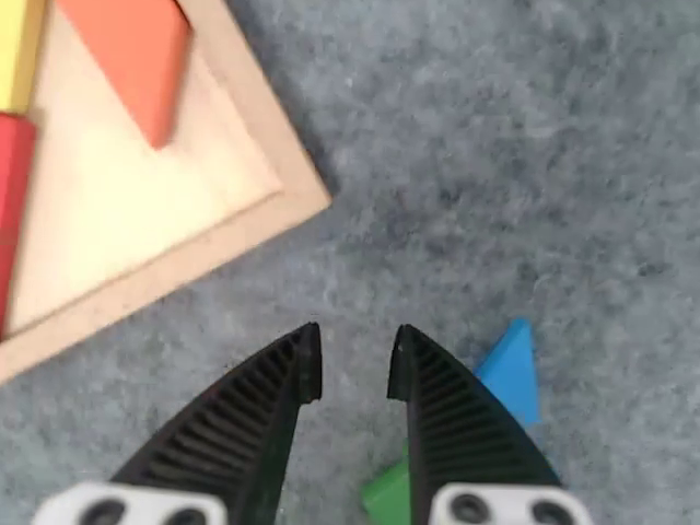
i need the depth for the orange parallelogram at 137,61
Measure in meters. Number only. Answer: 0.133
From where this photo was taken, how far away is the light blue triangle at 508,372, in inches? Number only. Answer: 6.0
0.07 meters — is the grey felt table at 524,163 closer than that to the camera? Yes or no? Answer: no
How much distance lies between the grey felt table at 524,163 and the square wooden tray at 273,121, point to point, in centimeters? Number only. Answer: 7.4
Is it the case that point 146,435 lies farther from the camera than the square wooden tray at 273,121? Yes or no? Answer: yes
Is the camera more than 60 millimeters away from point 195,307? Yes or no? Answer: yes
